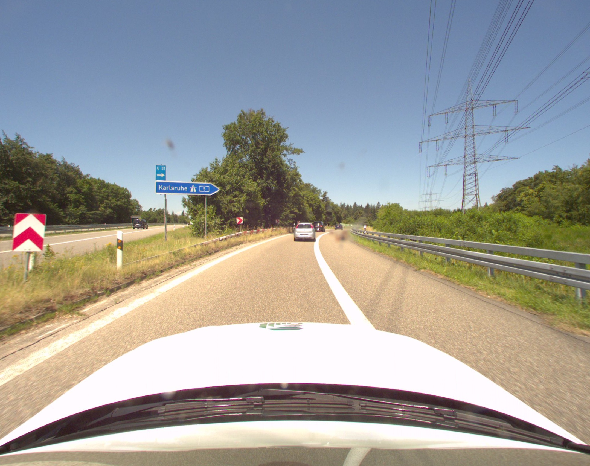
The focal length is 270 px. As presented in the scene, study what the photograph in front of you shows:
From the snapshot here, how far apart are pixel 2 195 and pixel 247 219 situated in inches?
2352

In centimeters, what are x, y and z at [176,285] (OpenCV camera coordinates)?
(-273, 119, 593)

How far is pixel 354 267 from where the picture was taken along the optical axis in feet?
29.4

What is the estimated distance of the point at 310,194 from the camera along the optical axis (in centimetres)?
7950

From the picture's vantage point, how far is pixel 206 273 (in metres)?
7.33

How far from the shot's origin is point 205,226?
20106 mm

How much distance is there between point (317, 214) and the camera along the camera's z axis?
264 feet

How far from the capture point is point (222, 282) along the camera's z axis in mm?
6317

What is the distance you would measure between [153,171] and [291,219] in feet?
157

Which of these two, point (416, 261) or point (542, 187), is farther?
point (542, 187)

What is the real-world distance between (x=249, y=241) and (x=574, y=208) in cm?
6734

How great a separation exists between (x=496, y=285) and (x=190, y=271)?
7508 millimetres

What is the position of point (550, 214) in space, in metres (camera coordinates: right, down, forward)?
(64.05, -4.84, 71.38)

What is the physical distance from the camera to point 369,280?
6.95m

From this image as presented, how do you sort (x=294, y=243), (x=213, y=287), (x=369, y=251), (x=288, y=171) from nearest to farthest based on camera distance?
(x=213, y=287), (x=369, y=251), (x=294, y=243), (x=288, y=171)

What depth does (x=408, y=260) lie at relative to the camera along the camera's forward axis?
10121mm

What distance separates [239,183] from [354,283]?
2188 cm

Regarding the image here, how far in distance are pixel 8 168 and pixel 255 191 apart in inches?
2369

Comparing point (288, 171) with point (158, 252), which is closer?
point (158, 252)

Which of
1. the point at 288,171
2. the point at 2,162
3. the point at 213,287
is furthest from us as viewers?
the point at 2,162

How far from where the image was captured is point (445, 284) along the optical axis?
6730 millimetres

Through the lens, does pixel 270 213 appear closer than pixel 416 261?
No

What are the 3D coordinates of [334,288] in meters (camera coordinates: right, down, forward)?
(0.83, 1.20, 5.91)
